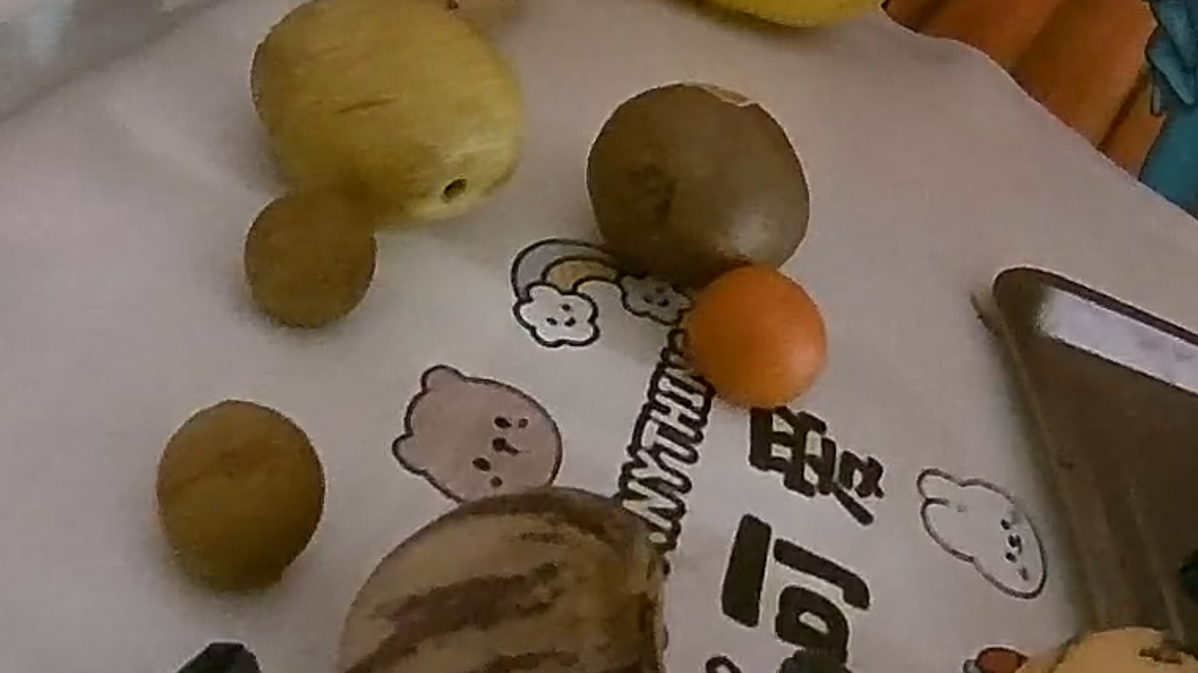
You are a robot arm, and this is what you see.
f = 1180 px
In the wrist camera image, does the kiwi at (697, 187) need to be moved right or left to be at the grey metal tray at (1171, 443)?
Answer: Right
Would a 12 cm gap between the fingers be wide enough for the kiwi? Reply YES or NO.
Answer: YES
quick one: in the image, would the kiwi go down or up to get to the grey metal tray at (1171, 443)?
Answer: Down
